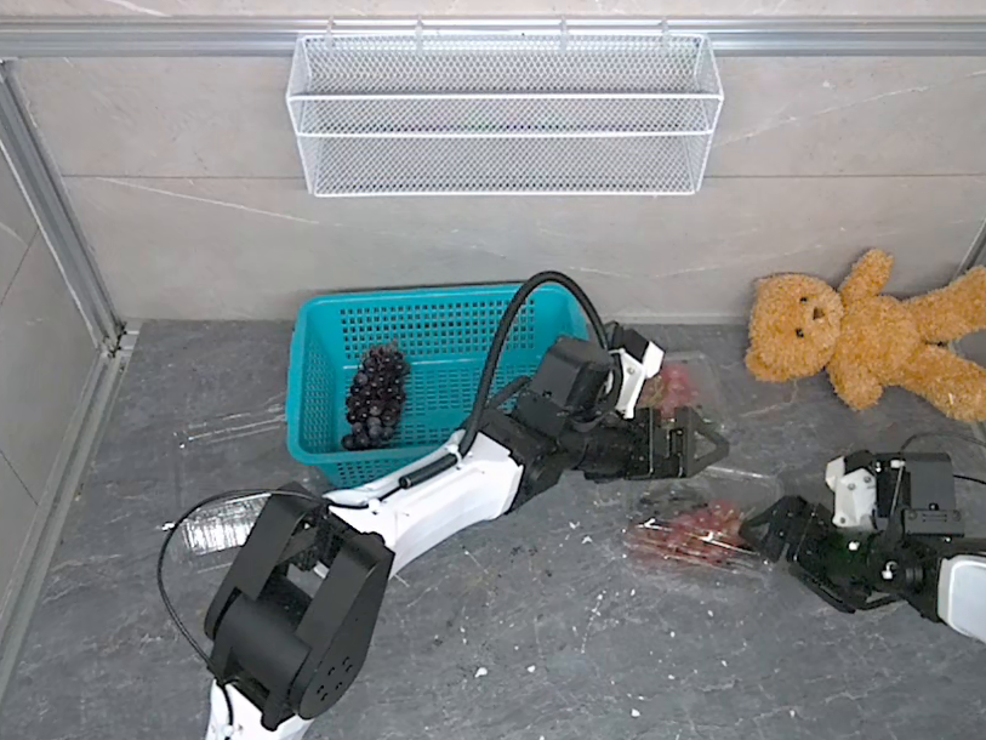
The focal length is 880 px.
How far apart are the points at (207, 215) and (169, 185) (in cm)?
5.8
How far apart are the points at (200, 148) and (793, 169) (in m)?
0.72
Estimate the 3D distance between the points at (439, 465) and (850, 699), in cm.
54.1
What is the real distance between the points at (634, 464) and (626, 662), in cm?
23.4
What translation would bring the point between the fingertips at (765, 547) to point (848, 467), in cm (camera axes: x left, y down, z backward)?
-6.8, -8.9, 5.0
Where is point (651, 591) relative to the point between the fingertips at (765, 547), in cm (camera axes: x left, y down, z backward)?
11.5, 5.5, -3.7
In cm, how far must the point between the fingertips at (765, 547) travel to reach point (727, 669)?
13.3
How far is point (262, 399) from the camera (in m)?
1.15
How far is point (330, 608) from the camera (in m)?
0.55
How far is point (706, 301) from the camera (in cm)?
124.3
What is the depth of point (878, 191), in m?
1.10
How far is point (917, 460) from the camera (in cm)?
74.7
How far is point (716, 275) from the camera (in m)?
1.20
